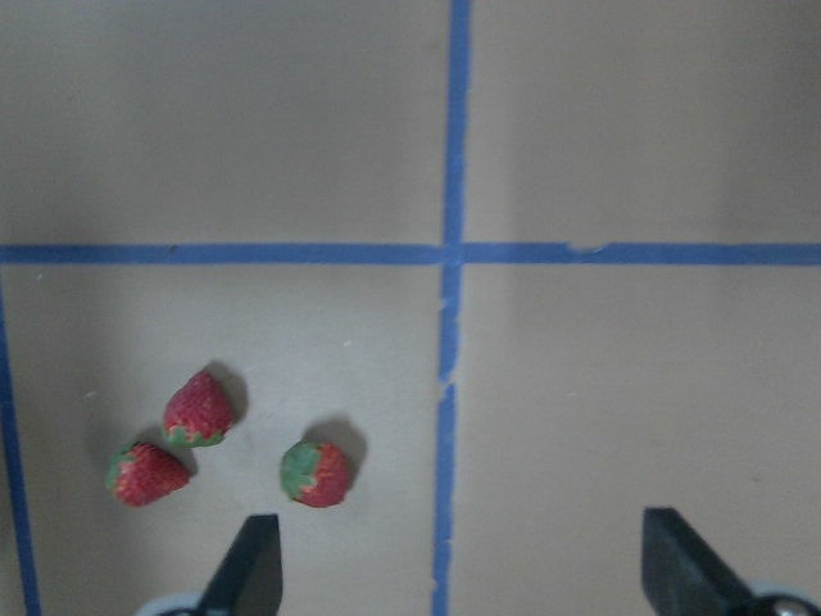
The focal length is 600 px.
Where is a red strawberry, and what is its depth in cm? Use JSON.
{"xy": [144, 474], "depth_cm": 29.1}
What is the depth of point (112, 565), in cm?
32.9
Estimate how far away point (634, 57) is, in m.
0.25
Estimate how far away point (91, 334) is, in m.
0.30
